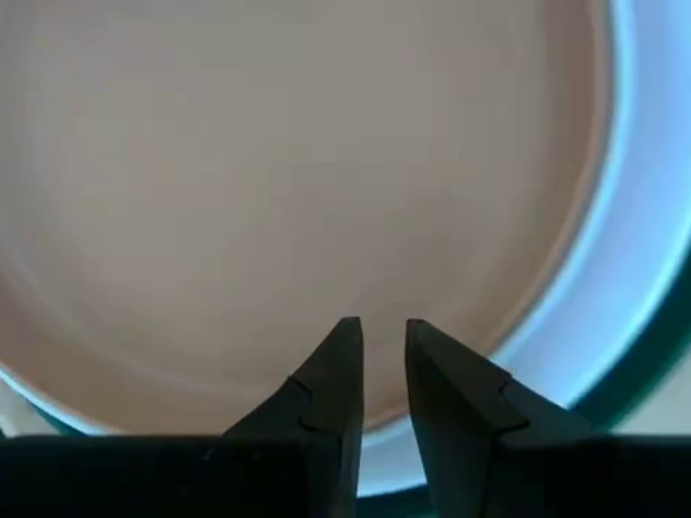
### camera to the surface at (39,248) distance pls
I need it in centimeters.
around 15.5 cm

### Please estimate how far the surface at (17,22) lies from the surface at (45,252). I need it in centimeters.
around 7.7 cm

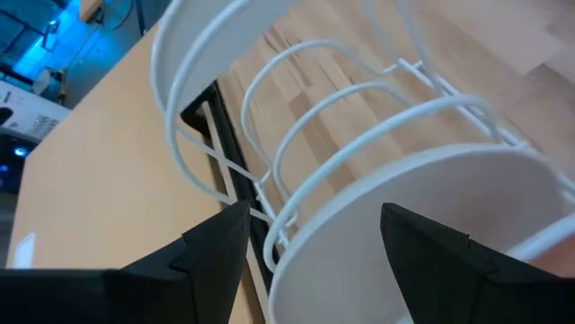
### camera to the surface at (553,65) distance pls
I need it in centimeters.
around 26.8 cm

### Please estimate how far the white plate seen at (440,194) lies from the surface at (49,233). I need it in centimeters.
around 89.2 cm

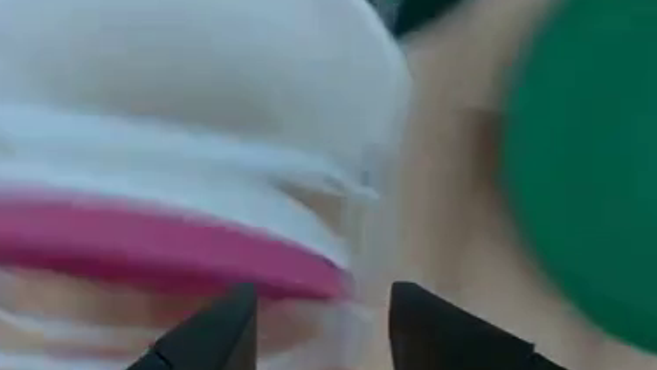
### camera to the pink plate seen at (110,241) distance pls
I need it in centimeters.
around 16.2 cm

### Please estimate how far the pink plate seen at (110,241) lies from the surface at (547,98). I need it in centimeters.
around 28.7 cm

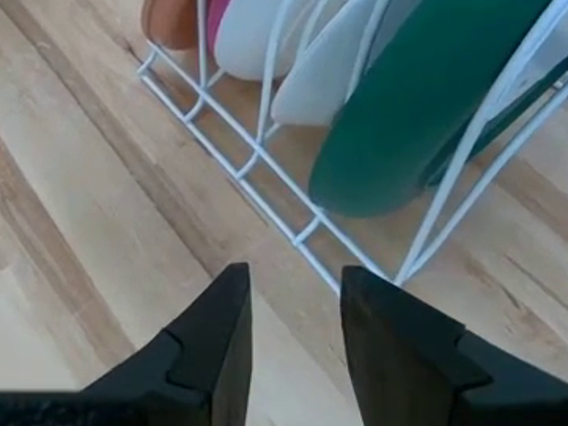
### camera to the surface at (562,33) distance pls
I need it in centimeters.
around 19.4 cm

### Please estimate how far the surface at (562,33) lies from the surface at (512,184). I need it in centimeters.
around 21.3 cm

